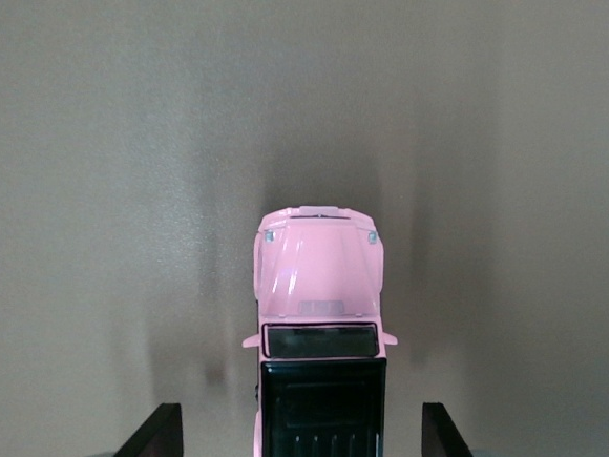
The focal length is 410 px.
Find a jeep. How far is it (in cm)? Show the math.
Pixel: (320, 347)
Edges: (258, 355), (385, 355)
Span in pixels = 385 - 258 = 127 px
Physical span: about 4.3 cm
Distance = focal length * physical span / span in pixels = 410 * 4.3 / 127 = 13.9 cm
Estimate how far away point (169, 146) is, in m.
0.17
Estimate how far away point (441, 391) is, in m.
0.19
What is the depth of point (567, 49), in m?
0.18
